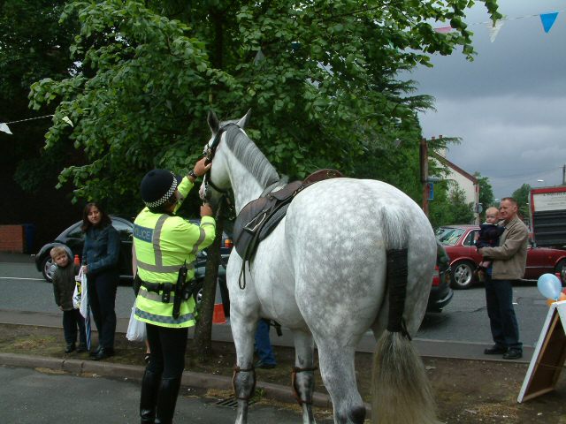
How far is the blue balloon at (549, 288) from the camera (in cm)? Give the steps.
Endpoints: (549, 273), (549, 299)
True span ≈ 22.8 cm
Apparent span = 299 − 273 = 26 px
Focal length ≈ 600 px
Depth = focal length × true span ÷ apparent span = 600 × 22.8 ÷ 26 = 526.2 cm
